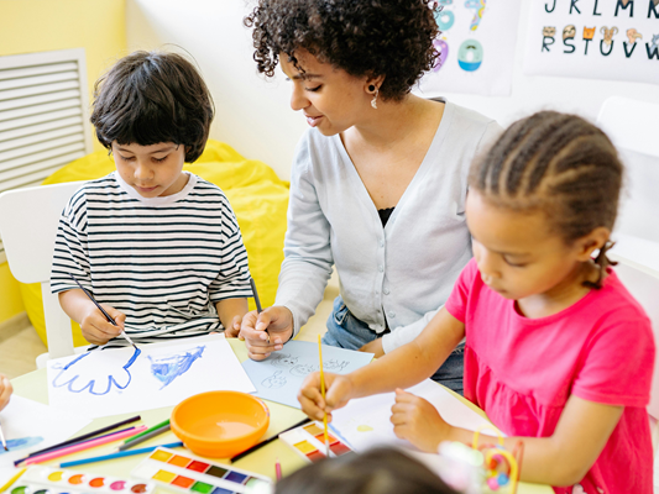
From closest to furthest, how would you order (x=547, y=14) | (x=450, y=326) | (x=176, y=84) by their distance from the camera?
(x=450, y=326) < (x=176, y=84) < (x=547, y=14)

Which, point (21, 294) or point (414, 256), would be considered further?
point (21, 294)

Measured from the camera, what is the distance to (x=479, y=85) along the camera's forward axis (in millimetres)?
2317

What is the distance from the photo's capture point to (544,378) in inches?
30.6

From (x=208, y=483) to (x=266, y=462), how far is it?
0.07m

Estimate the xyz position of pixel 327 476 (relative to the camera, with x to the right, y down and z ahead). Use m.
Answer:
(0.00, 0.13, 0.34)

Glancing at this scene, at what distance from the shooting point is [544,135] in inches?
27.0

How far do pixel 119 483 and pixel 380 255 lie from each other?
0.65 metres

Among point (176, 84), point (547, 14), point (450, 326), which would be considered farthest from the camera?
point (547, 14)

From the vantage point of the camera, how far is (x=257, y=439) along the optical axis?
0.73 meters

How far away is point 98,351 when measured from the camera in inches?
38.4

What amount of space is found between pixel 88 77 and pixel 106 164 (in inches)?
18.6

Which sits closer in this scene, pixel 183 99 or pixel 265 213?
pixel 183 99

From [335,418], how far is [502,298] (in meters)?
0.29

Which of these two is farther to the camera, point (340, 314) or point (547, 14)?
point (547, 14)

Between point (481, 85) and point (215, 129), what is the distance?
1.25 metres

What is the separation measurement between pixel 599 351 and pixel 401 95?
1.98 feet

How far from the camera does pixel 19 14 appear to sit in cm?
222

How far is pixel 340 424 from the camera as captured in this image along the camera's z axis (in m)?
0.78

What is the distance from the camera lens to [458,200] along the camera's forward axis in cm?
113

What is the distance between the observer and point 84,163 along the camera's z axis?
2.40 m

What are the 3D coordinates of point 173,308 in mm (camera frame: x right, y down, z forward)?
(-312, 122, 1184)

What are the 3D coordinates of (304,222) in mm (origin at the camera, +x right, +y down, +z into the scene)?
(-52, -51, 1250)
